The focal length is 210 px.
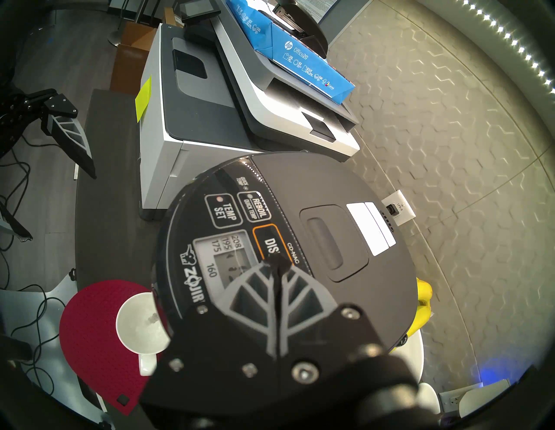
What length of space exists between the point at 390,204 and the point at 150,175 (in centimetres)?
50.9

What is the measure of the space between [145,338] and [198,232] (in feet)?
0.805

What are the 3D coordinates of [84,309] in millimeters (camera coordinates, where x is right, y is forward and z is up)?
(-294, 266, -154)

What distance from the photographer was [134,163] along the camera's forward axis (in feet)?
1.476

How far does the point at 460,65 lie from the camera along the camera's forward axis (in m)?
0.358

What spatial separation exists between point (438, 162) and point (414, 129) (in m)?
0.099

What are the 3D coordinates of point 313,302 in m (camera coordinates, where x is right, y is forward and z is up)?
(0.015, 0.079, -0.035)

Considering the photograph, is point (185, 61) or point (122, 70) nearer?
point (185, 61)

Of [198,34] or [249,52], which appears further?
[198,34]

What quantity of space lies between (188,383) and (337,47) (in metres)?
0.812

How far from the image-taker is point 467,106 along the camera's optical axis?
36.4cm

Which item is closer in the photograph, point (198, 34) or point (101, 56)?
point (198, 34)

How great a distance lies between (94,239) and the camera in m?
0.331

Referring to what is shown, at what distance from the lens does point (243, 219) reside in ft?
0.411

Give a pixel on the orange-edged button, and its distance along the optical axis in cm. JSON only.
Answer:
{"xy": [269, 243], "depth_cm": 12.5}

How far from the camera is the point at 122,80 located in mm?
1384

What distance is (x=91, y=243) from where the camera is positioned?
1.064ft

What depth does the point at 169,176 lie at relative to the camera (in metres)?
0.317
